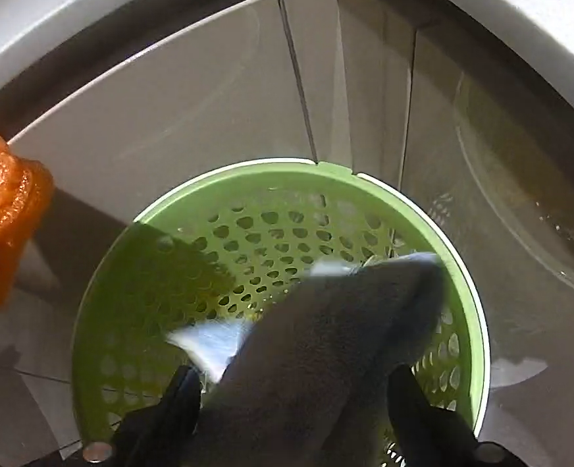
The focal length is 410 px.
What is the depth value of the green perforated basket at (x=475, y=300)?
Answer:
Approx. 21.5 centimeters.
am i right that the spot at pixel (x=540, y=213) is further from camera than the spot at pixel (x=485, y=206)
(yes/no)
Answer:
No.
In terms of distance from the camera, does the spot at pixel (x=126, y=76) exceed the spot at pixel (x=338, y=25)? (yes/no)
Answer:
No.
